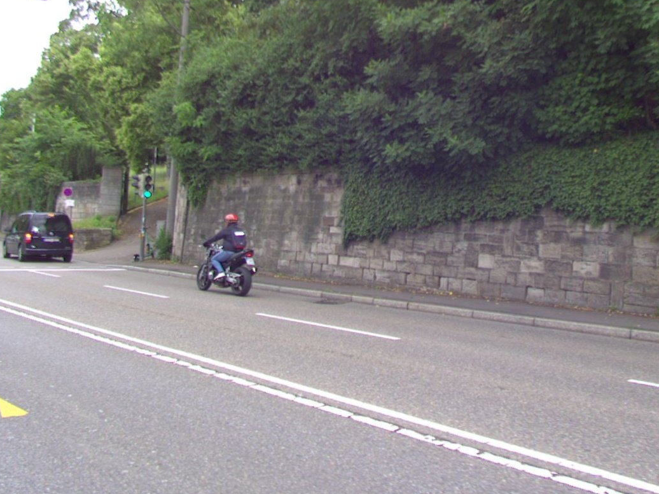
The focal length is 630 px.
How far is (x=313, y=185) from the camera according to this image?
16912 millimetres

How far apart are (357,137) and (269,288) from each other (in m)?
4.38

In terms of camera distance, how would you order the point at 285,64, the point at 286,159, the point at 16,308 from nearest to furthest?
the point at 16,308 → the point at 285,64 → the point at 286,159

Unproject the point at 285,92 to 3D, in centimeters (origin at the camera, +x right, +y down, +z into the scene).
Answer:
(-109, -381, 1598)

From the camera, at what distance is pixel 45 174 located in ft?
121

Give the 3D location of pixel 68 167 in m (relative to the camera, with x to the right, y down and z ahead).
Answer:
(-14.65, -4.42, 36.63)

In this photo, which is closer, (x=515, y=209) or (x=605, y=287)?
(x=605, y=287)

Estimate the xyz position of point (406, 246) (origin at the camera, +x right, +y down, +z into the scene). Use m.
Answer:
(1.73, -0.02, 14.18)

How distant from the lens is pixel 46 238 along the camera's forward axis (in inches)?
898

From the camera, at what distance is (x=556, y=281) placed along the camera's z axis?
1149 centimetres

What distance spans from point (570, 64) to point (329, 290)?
6617 mm

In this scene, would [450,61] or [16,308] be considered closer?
[16,308]

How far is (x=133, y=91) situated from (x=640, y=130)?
2712 cm

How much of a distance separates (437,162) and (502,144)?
168 cm

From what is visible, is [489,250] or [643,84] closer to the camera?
[643,84]

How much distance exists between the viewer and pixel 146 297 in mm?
11660

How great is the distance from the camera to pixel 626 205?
10.5 m

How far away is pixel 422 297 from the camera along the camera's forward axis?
12.0 metres

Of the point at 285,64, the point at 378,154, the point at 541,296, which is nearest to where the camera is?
the point at 541,296

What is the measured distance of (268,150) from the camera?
59.5 ft

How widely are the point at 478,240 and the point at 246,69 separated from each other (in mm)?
7912

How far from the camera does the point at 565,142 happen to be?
36.9 ft

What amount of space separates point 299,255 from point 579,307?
831 cm
